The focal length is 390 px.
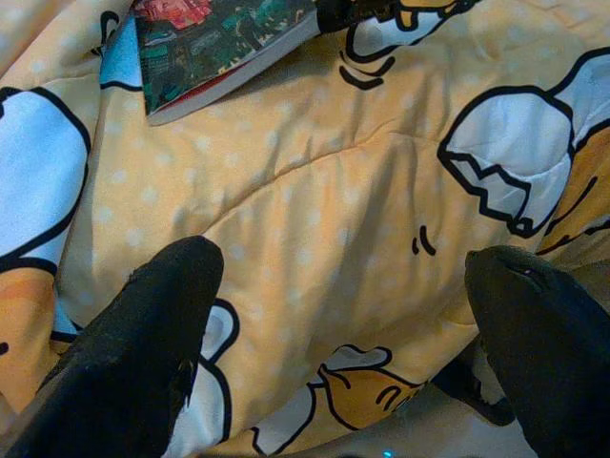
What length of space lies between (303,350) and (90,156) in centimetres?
20.1

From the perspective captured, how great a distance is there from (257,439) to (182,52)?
418 millimetres

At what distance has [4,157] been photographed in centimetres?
23.2

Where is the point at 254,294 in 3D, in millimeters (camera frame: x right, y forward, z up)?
(-36, 261, -41)

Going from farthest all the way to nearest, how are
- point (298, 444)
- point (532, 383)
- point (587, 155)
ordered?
point (298, 444) → point (587, 155) → point (532, 383)

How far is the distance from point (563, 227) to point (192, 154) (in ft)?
1.06

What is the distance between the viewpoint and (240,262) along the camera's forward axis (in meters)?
0.26

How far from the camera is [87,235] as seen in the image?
24.9 cm

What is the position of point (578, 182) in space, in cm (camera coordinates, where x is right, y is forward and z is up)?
(22.0, 31.4, 4.2)

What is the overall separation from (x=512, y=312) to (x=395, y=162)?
19.5 cm

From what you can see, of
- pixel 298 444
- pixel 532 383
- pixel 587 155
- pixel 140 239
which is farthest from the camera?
pixel 298 444

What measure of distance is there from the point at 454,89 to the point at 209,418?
0.29 m

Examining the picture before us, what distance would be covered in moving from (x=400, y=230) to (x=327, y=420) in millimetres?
298

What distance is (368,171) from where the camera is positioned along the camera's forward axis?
0.26 meters

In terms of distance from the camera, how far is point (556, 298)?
0.07 meters

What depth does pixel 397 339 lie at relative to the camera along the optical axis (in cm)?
41.5

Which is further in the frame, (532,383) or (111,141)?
(111,141)

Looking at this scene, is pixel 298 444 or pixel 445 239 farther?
pixel 298 444

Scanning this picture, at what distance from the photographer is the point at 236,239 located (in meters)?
0.26

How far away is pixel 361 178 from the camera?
0.26 m

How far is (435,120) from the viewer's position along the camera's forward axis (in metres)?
0.27

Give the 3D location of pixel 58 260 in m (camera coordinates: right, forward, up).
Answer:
(-0.149, 0.231, -0.015)
